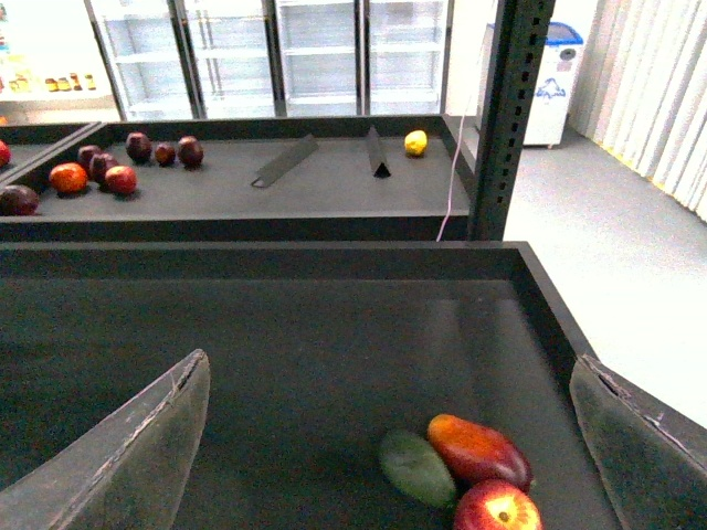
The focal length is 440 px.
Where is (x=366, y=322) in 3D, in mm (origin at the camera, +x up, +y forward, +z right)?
(-87, 733, 20)

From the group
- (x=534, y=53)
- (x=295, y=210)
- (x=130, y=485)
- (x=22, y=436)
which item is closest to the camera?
(x=130, y=485)

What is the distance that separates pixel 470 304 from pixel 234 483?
1.554ft

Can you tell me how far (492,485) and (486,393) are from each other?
0.183 metres

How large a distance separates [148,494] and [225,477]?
0.488m

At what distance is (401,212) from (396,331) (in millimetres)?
291

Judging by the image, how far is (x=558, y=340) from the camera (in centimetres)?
62.8

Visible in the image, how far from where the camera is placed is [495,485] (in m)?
0.429

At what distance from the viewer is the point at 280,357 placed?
66.8cm

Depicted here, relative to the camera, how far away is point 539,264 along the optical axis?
0.748 meters

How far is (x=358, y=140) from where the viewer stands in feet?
4.992

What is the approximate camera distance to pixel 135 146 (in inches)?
53.57

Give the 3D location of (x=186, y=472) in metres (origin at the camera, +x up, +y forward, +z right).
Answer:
(-0.040, 0.088, -0.034)

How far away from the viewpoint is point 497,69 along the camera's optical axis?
26.55 inches

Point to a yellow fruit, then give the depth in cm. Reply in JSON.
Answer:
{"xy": [417, 142], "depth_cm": 135.5}

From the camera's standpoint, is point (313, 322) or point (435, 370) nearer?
point (435, 370)

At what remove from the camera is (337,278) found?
2.743 feet

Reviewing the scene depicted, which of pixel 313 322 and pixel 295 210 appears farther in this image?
pixel 295 210
